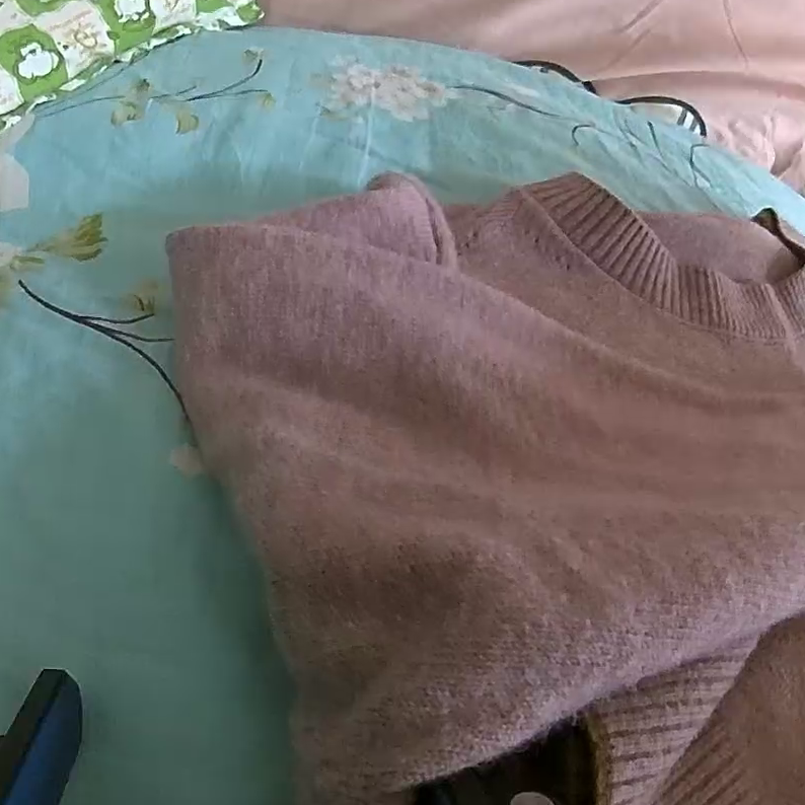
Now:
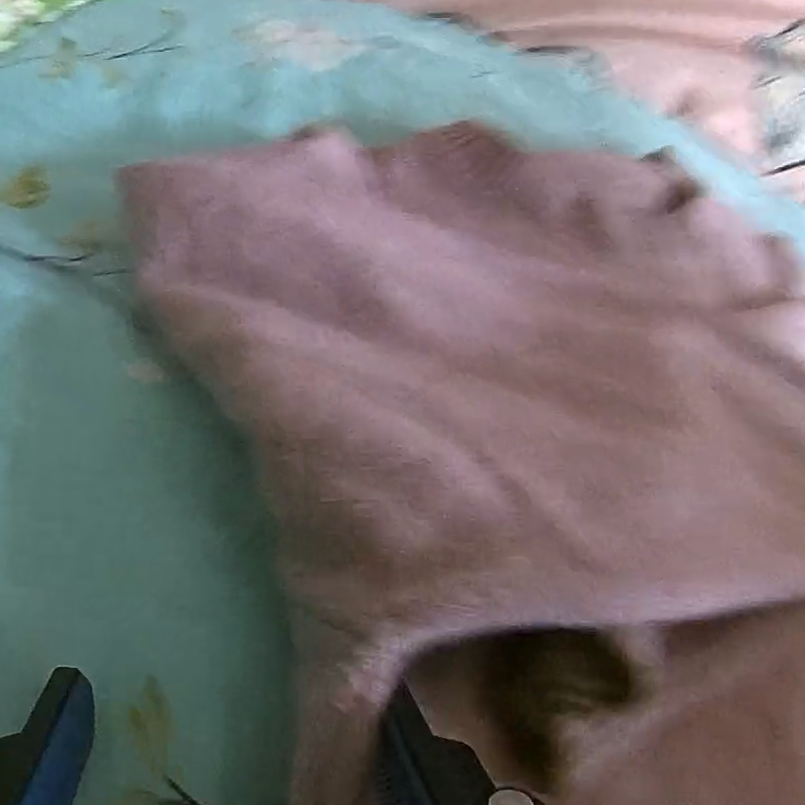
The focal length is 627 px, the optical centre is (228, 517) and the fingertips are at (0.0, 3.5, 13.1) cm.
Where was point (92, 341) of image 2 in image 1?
[135, 420]
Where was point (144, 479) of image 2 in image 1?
[172, 587]
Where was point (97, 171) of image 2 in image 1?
[156, 228]
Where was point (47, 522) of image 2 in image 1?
[58, 630]
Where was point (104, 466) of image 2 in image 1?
[130, 571]
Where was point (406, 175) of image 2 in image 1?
[496, 239]
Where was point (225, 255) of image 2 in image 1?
[267, 334]
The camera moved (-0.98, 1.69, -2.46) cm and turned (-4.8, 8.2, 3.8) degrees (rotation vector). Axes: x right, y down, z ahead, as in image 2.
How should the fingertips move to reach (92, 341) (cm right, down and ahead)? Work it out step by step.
Same point in image 1: (135, 420)
Lens distortion: too large to triangulate
Depth ≈ 19.0 cm
Right of the camera ≈ -4.3 cm
Down from the camera ≈ -5.6 cm
From the fingertips = (right, down, depth) − fingertips = (-4.3, -5.6, 19.0) − (0.0, 3.5, 13.1) = (-4.3, -9.1, 5.9) cm
Between the fingers? no
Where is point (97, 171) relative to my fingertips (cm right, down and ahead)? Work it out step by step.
Same point in image 1: (156, 228)
Lens distortion: too large to triangulate
Depth ≈ 24.0 cm
Right of the camera ≈ -5.7 cm
Down from the camera ≈ -15.1 cm
From the fingertips = (right, down, depth) − fingertips = (-5.7, -15.1, 24.0) − (0.0, 3.5, 13.1) = (-5.7, -18.6, 10.9) cm
Between the fingers? no
